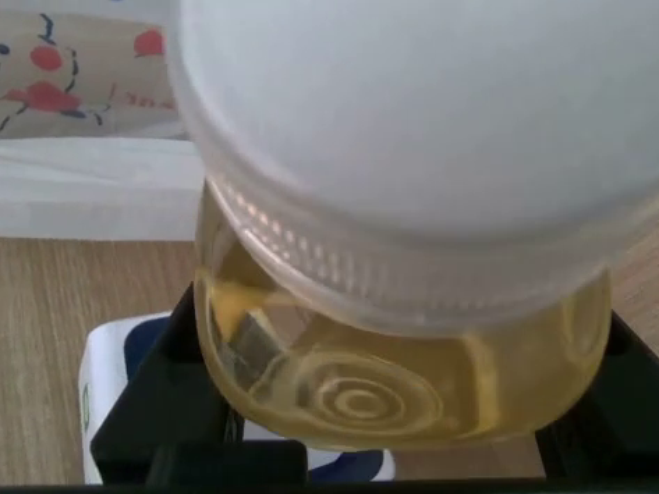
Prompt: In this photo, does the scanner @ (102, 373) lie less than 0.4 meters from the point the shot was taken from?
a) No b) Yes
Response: b

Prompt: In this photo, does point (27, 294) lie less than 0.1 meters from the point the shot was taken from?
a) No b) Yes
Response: a

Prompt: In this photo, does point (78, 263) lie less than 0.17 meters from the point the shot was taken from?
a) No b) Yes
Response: a

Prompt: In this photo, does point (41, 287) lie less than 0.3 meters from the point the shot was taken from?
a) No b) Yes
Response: b

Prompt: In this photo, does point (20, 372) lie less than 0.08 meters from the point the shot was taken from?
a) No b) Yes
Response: a

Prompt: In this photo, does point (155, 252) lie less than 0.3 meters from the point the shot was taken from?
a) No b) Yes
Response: b

